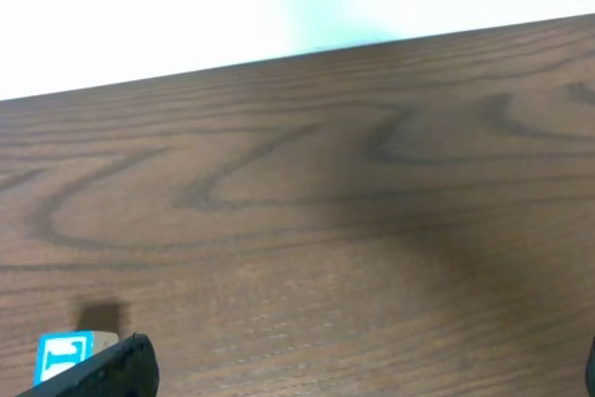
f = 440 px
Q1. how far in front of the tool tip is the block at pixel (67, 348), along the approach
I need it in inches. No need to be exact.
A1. 5 in

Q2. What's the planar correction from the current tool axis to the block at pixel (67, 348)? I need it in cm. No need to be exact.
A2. 17 cm to the left, 10 cm down

